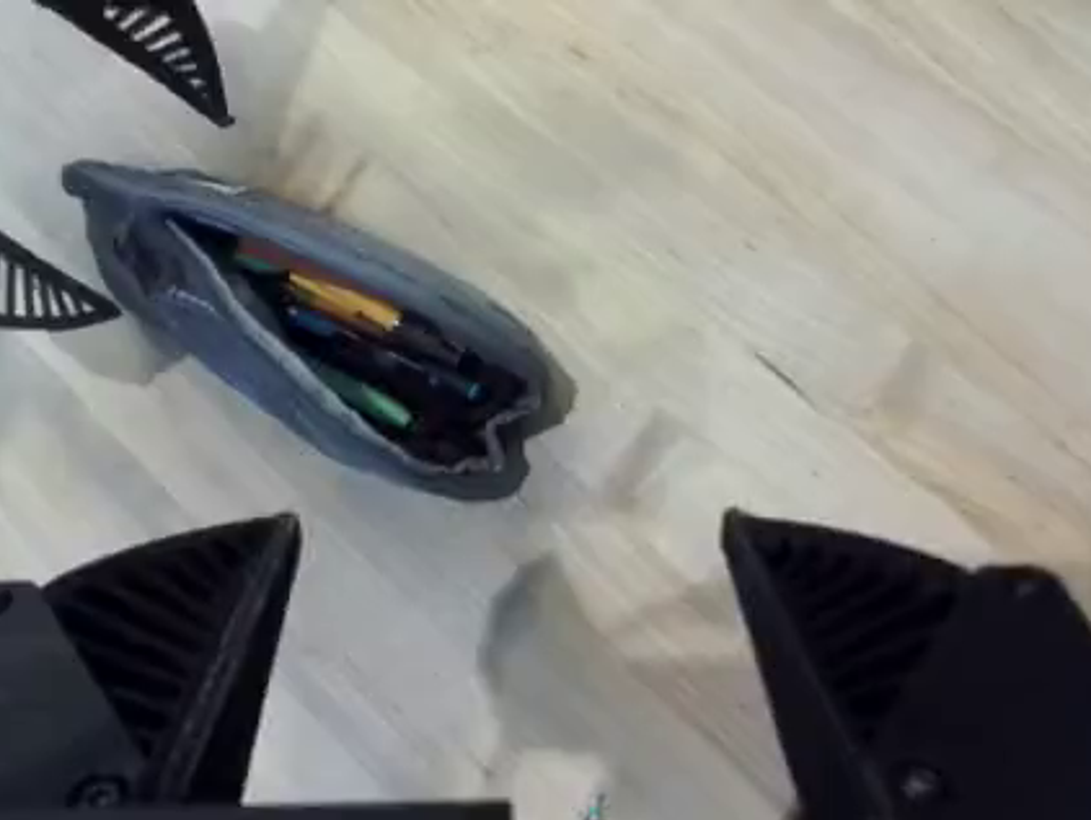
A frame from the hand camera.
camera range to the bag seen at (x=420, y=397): 395 mm
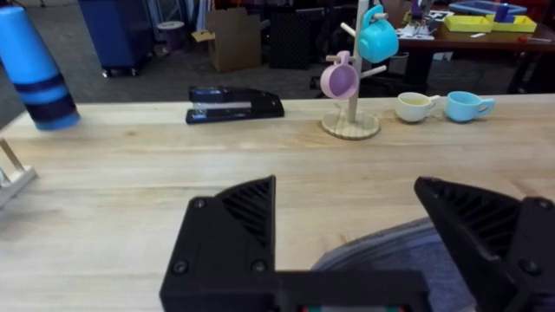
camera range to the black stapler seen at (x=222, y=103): 582 mm
